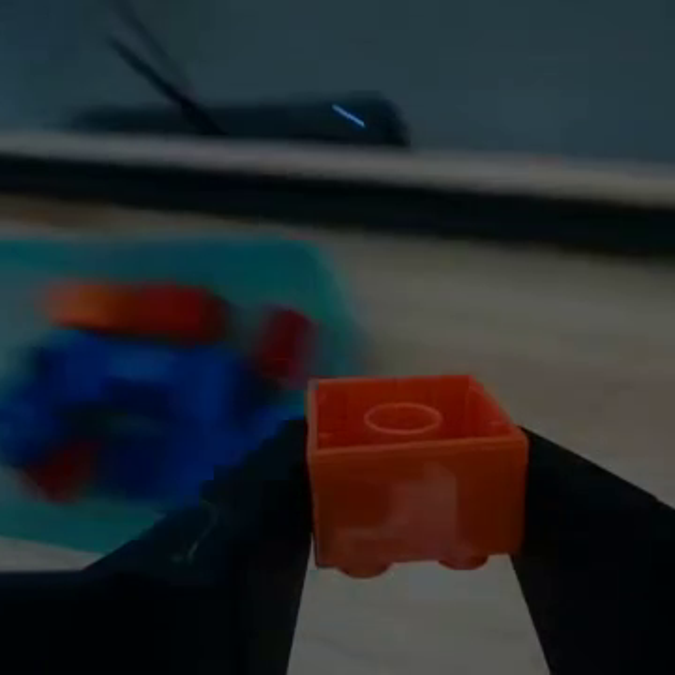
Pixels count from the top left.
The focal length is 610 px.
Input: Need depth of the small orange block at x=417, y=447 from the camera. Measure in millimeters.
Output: roughly 82 millimeters
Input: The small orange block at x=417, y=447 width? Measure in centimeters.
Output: roughly 3.0 centimeters
